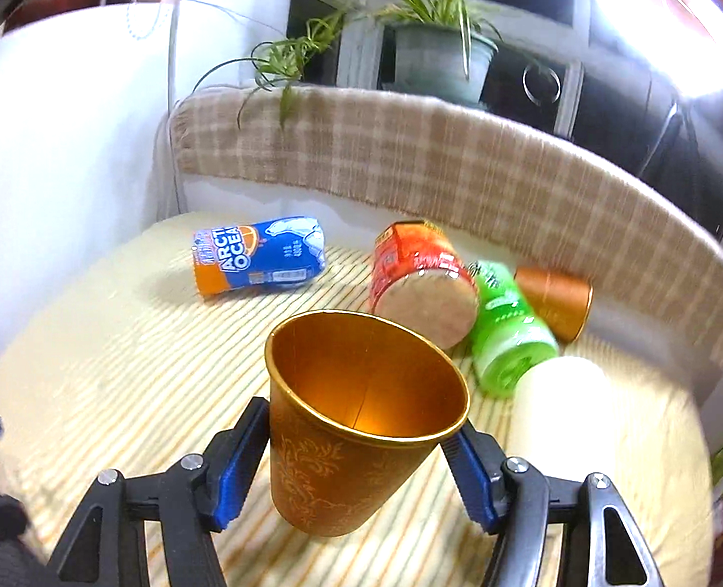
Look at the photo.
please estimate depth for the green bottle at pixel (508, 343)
192 mm

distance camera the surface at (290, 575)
106 mm

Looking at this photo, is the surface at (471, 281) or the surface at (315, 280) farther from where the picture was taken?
The surface at (315, 280)

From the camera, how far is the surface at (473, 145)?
270 mm

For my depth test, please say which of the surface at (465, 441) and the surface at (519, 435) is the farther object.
The surface at (519, 435)

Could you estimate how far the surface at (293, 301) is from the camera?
289 mm

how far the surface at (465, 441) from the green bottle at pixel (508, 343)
129 mm

